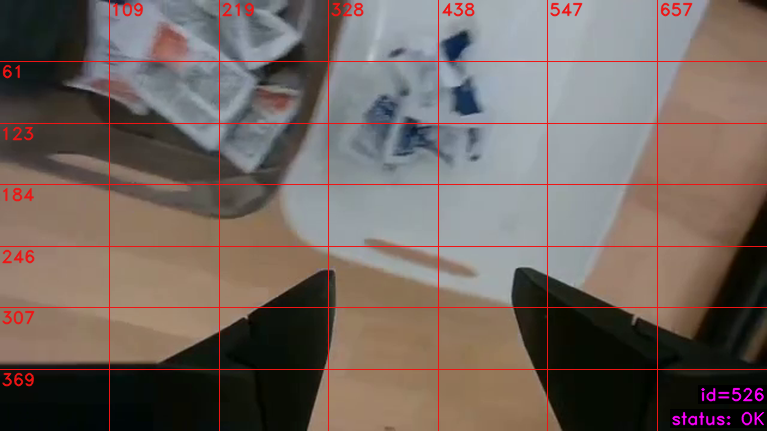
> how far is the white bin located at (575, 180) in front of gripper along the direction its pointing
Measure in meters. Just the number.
0.140
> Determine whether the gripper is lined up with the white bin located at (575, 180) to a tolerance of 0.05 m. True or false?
false
